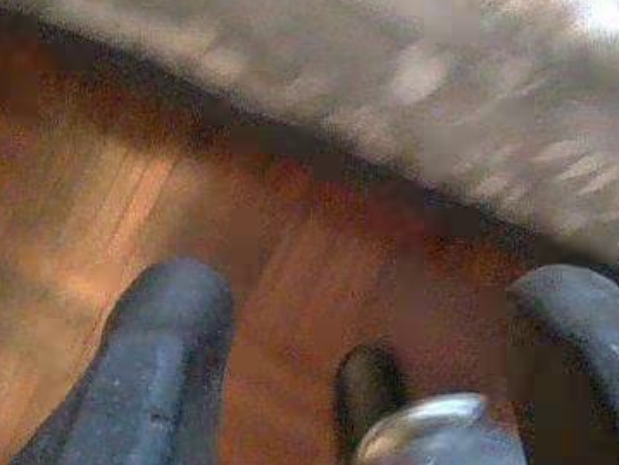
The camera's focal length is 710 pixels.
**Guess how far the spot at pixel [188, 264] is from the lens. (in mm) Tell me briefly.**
I'd estimate 101 mm.

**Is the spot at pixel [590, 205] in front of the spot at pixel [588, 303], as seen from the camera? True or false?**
False

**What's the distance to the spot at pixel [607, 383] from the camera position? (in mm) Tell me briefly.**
It's roughly 70 mm from the lens.

